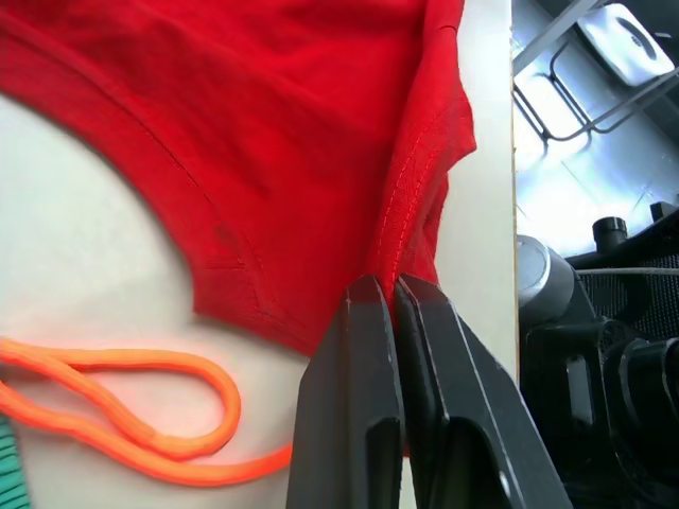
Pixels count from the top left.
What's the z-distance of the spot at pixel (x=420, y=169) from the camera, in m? It's about 0.110 m away.
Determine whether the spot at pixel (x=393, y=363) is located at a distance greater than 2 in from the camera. yes
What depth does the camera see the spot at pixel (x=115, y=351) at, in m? Around 0.103 m.
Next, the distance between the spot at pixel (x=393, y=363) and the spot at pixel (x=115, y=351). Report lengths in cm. Around 7.6 cm, point to point.
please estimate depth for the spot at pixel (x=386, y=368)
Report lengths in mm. Around 62 mm.
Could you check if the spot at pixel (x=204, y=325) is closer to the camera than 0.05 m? no
